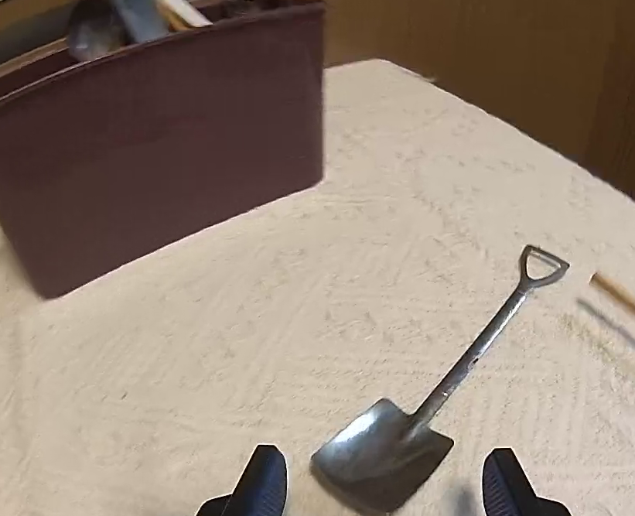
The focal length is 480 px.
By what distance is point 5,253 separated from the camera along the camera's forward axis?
0.841 ft

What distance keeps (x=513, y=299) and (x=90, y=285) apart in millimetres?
202

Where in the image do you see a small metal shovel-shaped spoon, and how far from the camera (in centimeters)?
[479, 349], 17.4 centimeters

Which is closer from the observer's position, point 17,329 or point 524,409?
point 524,409

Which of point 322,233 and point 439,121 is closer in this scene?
point 322,233

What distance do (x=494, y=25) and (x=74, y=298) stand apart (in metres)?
0.55

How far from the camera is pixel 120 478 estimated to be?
0.14 m

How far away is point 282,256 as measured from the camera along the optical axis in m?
0.23

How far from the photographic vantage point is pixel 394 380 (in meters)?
0.17

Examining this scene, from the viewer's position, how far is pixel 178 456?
0.15 m

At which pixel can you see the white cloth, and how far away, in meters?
(69, 426), 0.159 meters

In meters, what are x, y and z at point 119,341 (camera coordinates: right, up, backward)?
(-0.087, -0.033, -0.192)

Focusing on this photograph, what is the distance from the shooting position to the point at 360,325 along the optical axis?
0.19m

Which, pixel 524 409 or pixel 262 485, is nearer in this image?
pixel 262 485

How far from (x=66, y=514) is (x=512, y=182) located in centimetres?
28.0

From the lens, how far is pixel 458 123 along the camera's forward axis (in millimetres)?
335

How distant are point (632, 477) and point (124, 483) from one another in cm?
17.6

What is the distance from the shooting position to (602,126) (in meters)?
0.71

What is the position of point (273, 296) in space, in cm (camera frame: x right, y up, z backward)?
(-1.9, -1.6, -20.5)
